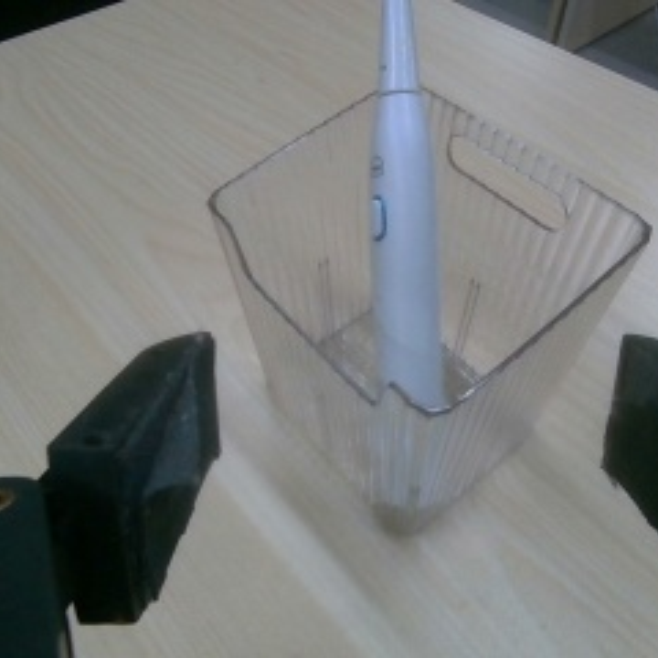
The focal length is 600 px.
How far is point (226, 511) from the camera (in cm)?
23.9
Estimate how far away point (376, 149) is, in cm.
20.8
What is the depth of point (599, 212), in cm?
18.3
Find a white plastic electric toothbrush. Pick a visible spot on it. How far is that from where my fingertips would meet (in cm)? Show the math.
Where the fingertips would meet: at (405, 363), depth ≈ 11.2 cm
White plastic electric toothbrush: at (404, 264), depth ≈ 21.0 cm
Ahead = object depth - fingertip depth = 21.0 - 11.2 = 9.8 cm
Right of the fingertips ≈ 0.7 cm
Down from the fingertips ≈ -2.9 cm
Total distance = sqrt(ahead^2 + right^2 + down^2) = sqrt(9.8^2 + 0.7^2 + (-2.9)^2) = 10.2 cm
